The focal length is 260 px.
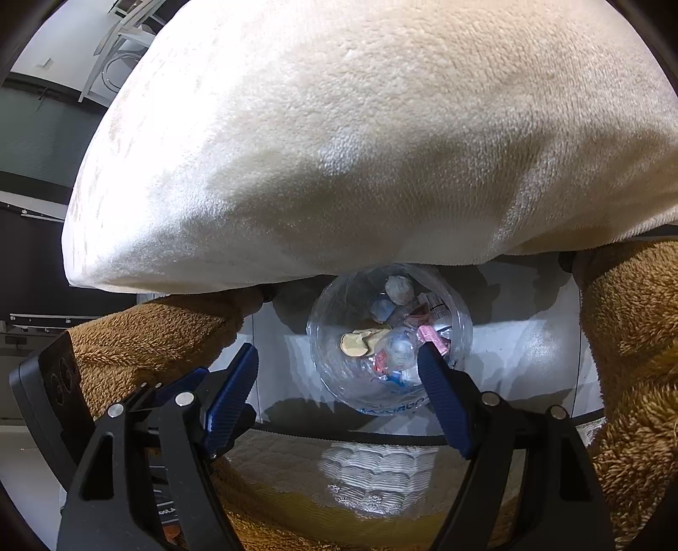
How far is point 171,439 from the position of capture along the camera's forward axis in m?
0.052

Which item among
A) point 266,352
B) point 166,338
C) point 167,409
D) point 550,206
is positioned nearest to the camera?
point 167,409

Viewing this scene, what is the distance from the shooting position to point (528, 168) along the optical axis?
0.230ft

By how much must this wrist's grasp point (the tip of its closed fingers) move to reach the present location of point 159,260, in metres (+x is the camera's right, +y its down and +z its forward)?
(-0.141, -0.053, 0.044)

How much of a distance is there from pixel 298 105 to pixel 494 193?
82 millimetres

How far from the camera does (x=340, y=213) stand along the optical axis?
0.113 m

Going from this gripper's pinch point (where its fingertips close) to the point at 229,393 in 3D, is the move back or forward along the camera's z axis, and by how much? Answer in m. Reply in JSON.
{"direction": "back", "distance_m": 0.048}

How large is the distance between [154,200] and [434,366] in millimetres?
172

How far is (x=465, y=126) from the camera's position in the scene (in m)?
0.063

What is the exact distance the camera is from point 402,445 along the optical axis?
0.383 metres

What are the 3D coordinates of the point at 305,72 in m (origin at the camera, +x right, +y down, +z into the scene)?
(-0.010, -0.071, 0.067)

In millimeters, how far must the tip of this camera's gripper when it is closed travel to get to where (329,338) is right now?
334

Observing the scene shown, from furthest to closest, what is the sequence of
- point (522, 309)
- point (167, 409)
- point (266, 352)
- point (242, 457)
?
1. point (266, 352)
2. point (522, 309)
3. point (242, 457)
4. point (167, 409)

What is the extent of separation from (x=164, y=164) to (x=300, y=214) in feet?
0.285

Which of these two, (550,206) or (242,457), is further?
(242,457)

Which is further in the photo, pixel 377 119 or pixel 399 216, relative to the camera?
pixel 399 216

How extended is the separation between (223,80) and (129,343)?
1.029ft

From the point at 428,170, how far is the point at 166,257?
0.183 meters

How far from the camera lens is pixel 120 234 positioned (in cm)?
15.4

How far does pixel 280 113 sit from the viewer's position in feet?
0.252

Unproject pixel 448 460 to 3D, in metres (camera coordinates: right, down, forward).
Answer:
(0.174, 0.274, 0.302)

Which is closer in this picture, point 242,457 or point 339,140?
point 339,140

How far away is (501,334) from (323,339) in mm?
336

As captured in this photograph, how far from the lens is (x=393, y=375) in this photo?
0.463m

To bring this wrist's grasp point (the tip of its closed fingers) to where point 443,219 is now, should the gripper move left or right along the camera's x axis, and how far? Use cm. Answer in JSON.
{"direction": "right", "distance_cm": 5.0}

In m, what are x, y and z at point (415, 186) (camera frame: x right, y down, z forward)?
(0.030, -0.036, 0.091)

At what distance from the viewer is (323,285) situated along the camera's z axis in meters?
0.595
